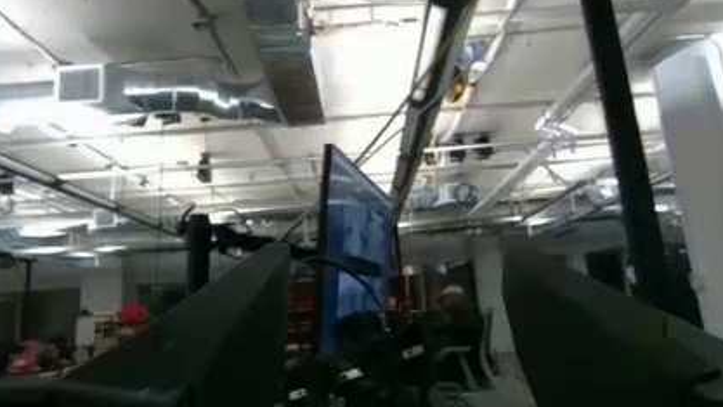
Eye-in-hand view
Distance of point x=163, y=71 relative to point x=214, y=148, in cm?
Just about 133.5 cm.
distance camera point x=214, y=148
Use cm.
That's 456.7 cm.
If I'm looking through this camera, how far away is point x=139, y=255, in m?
Somewhere near 4.774 m.
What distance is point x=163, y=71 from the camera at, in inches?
Around 128.9 in.
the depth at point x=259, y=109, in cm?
Estimated at 341.7 cm.
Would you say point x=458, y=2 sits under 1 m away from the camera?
No.
